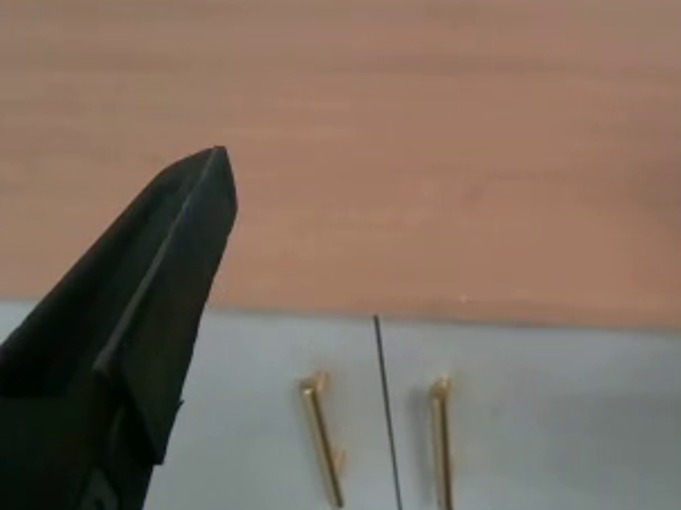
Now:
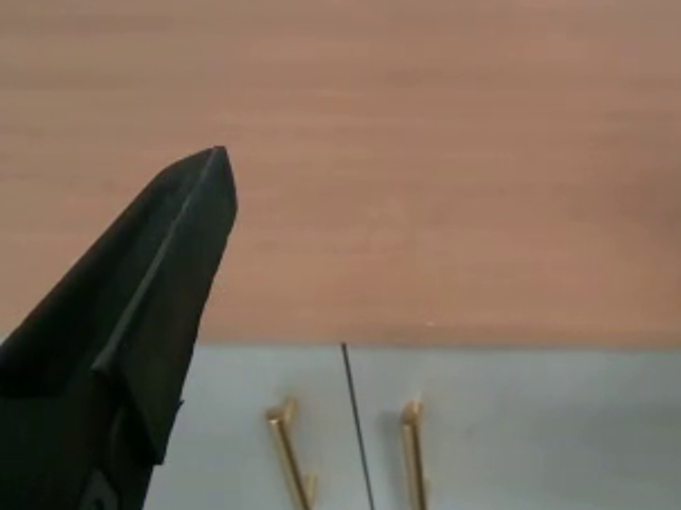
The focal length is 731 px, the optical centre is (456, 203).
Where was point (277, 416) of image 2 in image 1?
[310, 386]
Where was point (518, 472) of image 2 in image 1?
[538, 454]
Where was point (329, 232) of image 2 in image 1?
[361, 211]
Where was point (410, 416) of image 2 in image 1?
[438, 390]
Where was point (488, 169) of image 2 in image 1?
[517, 155]
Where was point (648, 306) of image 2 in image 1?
[671, 289]
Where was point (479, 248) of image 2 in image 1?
[507, 229]
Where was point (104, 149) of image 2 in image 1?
[146, 128]
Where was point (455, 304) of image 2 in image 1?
[482, 281]
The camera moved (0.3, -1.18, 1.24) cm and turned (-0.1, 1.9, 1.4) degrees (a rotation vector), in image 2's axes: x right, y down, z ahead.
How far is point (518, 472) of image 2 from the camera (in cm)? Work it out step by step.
Same point in image 1: (538, 454)
Lens distortion: small
With the camera's turn undone = (538, 454) rotated by (0.1, -1.9, -1.4) degrees = (520, 450)
Disparity in y = 450 - 472 = -22 px
Pixels from centre = 450 - 203 = 247 px
Depth = (focal length * move down - pixels from centre * move ahead) / disparity = (731 * (-1.18) - 247 * 1.24) / (-22) = (-862.58 - 306.28) / (-22) = -1168.86 / (-22) = 53.1 cm
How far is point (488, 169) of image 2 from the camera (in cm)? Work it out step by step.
Same point in image 1: (517, 155)
Lens distortion: small
With the camera's turn undone = (517, 155) rotated by (0.1, -1.9, -1.4) degrees = (491, 153)
Disparity in y = 153 - 169 = -16 px
Pixels from centre = 153 - 203 = -50 px
Depth = (focal length * move down - pixels from centre * move ahead) / disparity = (731 * (-1.18) - (-50) * 1.24) / (-16) = (-862.58 - (-62)) / (-16) = -800.58 / (-16) = 50.0 cm
